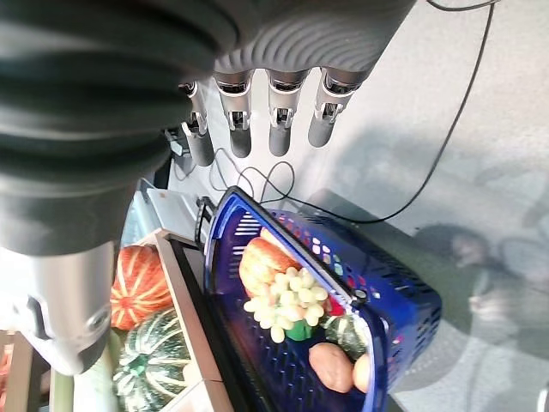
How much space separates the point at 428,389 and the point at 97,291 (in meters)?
0.73

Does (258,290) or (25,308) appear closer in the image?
(25,308)

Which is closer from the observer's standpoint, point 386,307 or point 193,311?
point 386,307

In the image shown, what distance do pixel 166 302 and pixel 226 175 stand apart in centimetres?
77.2

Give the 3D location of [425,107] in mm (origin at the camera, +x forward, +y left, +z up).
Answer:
(586, -350, 244)

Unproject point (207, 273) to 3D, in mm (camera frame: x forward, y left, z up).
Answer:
(669, 133, -128)

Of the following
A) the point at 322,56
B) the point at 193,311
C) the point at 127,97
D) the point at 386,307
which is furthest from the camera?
the point at 193,311

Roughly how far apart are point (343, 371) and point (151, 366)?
0.37 m

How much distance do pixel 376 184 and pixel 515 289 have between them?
327 mm

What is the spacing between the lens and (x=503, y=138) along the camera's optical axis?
485 mm

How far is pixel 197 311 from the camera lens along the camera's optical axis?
60.1 cm

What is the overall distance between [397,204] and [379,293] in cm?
33.6

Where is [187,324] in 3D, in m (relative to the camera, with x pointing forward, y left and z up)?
(0.552, 0.149, -0.206)

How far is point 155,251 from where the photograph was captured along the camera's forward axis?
0.71m

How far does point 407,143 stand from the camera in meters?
0.61

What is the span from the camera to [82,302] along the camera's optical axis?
68mm

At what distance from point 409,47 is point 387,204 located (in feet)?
1.16

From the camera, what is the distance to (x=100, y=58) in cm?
4.4

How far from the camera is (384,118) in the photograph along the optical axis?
65.6cm

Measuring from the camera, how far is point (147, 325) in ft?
1.98

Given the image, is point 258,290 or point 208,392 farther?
point 258,290

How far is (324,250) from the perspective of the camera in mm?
418

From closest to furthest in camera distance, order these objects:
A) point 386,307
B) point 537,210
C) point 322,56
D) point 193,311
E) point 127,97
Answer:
point 127,97
point 322,56
point 386,307
point 537,210
point 193,311
